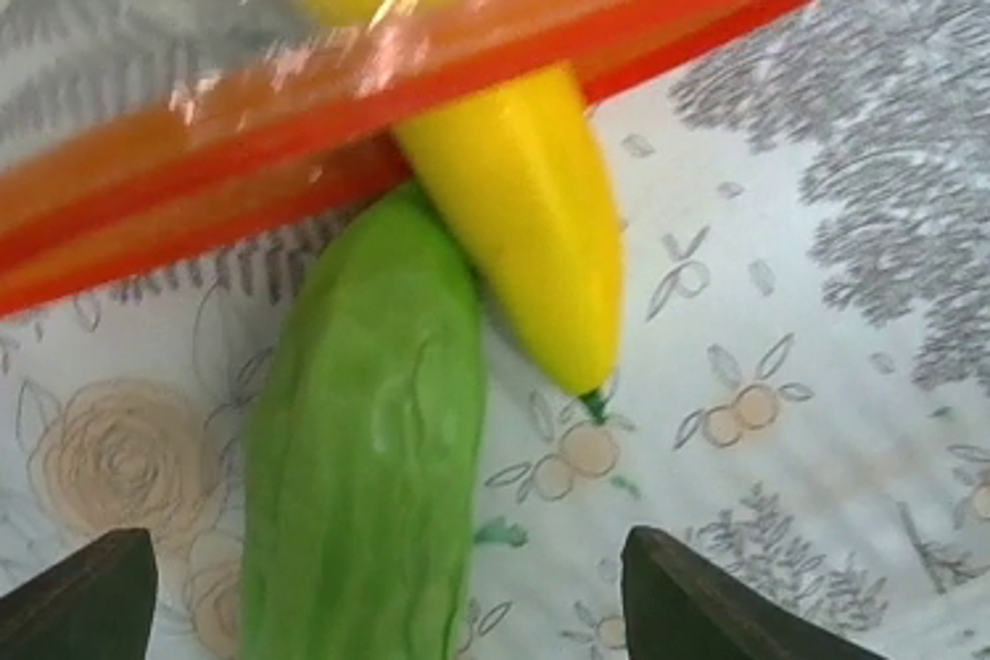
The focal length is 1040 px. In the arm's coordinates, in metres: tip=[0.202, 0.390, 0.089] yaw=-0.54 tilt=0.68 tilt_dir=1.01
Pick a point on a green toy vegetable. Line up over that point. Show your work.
Green toy vegetable: pixel (368, 413)
Spot straight below the gripper: (384, 490)
Offset right in the image ≈ -0.002 m
Offset up in the image ≈ 0.014 m
Image right, in the arm's axes = (cos(yaw), sin(yaw)) = (cos(-0.54), sin(-0.54)) = (0.858, -0.514)
Image up, in the arm's axes = (-sin(yaw), cos(yaw)) = (0.514, 0.858)
Move = offset right × image right + offset up × image up = -0.002 × (0.858, -0.514) + 0.014 × (0.514, 0.858) = (0.005, 0.013) m
Goal = tip + move = (0.202, 0.390) + (0.005, 0.013) = (0.207, 0.403) m
Distance to move = √(0.005² + 0.013²) = 0.014 m
Lined up before the move (within 0.02 m)? 0.014 < 0.02, so yes
